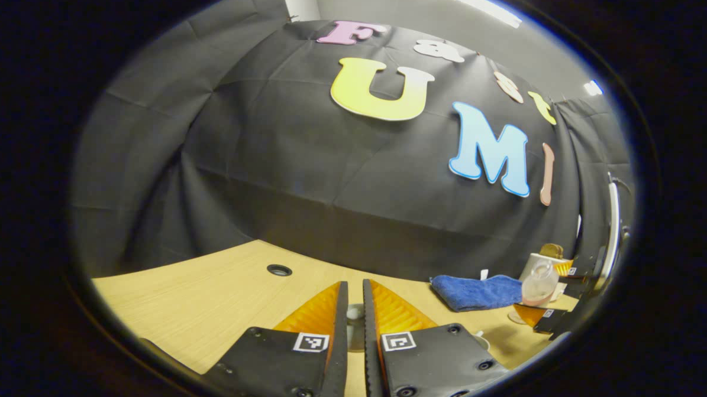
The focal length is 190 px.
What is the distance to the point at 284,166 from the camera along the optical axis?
0.514 m

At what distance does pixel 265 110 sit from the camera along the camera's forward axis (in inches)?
20.32

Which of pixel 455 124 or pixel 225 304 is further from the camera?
pixel 455 124

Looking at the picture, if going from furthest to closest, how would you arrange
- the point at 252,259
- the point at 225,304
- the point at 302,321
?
the point at 252,259, the point at 225,304, the point at 302,321

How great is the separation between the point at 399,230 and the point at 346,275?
0.205 m

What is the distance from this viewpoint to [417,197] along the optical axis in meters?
0.517

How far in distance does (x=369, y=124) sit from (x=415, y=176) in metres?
0.222

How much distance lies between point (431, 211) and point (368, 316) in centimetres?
48.3

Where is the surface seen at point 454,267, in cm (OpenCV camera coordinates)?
(32.8, 25.4, 51.3)

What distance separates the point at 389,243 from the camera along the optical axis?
1.707 ft

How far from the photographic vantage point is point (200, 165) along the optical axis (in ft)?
1.594

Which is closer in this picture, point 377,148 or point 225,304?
point 225,304

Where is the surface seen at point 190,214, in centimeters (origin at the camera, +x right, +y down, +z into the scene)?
(-55.8, 6.0, 46.6)

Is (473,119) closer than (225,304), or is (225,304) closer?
(225,304)

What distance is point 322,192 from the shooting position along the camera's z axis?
1.699 ft

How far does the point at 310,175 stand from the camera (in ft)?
1.698

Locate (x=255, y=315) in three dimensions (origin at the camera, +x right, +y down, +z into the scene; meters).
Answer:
(-0.142, 0.195, 0.197)

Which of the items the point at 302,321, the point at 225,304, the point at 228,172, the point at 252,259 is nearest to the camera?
the point at 302,321

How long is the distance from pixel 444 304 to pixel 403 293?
0.377ft

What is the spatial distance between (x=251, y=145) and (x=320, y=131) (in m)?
0.227

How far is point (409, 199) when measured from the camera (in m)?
0.517

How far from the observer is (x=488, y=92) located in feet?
1.771

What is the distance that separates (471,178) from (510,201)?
0.201m
